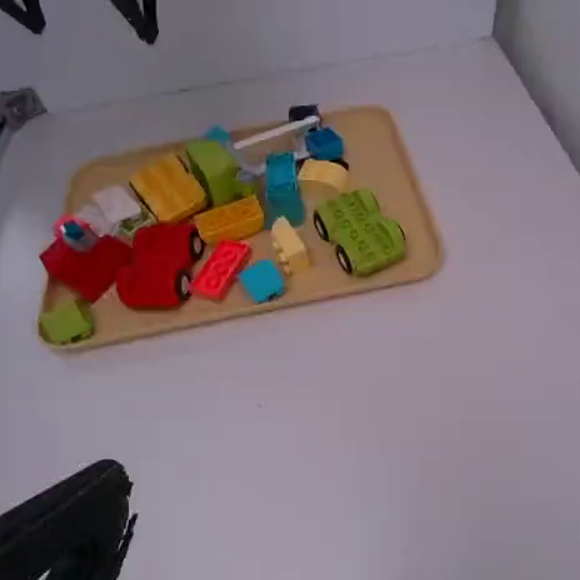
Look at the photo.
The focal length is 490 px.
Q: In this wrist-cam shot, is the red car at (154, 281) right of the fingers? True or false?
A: false
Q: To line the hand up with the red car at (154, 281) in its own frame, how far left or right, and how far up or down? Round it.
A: To center the red car at (154, 281) on the tool axis, the gripper moves 7 inches left and 4 inches down.
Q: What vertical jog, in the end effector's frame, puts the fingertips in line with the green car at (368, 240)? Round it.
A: The up/down move of the end effector in its own frame that lines it up with the green car at (368, 240) is 3 inches down.
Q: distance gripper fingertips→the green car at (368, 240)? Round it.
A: Right now, the green car at (368, 240) is 14 inches from the gripper tips.
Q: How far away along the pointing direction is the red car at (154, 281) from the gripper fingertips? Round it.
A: In the gripper's forward direction, the gap from the tips to the red car at (154, 281) measures 13 inches.
